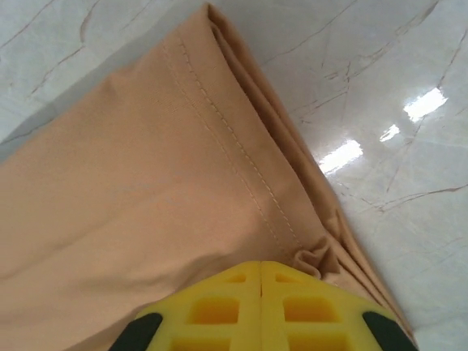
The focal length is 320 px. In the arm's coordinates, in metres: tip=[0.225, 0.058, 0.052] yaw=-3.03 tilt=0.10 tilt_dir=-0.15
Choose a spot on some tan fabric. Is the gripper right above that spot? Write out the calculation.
Tan fabric: pixel (179, 175)
Going straight down, the gripper lands at: (268, 213)
Gap right in the image: about -0.035 m
Gap up in the image: about 0.013 m
Image right, in the arm's axes = (cos(yaw), sin(yaw)) = (cos(-3.03), sin(-3.03)) = (-0.994, -0.111)
Image up, in the arm's axes = (-sin(yaw), cos(yaw)) = (0.111, -0.994)
Move = gap right * image right + gap up * image up = -0.035 * (-0.994, -0.111) + 0.013 * (0.111, -0.994) = (0.036, -0.009) m
Goal = tip + move = (0.225, 0.058) + (0.036, -0.009) = (0.261, 0.049) m
Length of the move = sqrt(0.036^2 + (-0.009)^2) = 0.037 m
Lined up (within 0.02 m)? 0.037 >= 0.02, so no
